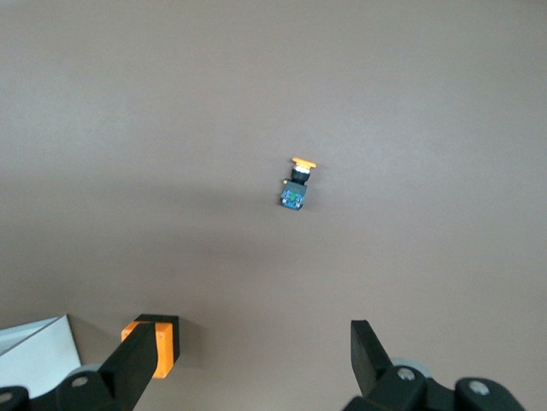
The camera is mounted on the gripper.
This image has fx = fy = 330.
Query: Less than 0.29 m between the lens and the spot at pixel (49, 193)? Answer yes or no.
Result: no
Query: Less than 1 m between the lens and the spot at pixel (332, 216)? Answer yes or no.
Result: yes
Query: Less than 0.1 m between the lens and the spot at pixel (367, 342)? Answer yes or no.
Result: no
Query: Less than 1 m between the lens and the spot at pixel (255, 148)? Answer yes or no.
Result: yes
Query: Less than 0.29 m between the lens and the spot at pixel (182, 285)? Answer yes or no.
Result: no
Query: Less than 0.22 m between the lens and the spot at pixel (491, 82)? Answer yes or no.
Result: no
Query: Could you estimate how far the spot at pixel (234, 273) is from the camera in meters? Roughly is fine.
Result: 0.57 m
